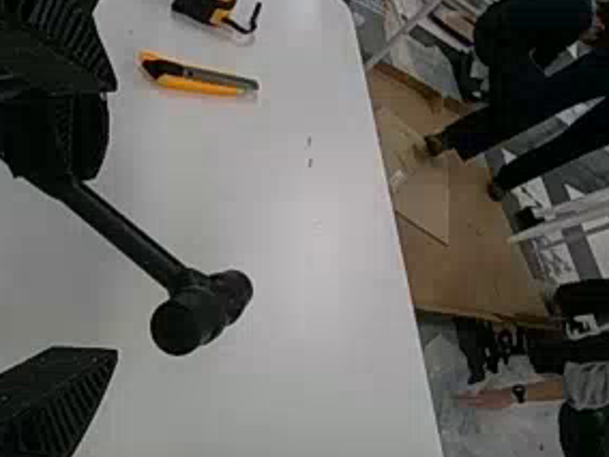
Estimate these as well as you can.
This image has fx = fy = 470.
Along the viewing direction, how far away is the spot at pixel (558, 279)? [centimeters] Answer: 260.4 cm
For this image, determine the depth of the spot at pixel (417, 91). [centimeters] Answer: 251.1 cm
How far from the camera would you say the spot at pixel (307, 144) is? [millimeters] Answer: 619 mm
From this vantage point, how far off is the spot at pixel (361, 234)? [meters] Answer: 0.601 m
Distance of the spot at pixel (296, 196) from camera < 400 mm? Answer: nope
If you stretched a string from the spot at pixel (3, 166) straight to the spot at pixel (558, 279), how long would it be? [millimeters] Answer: 2789 mm
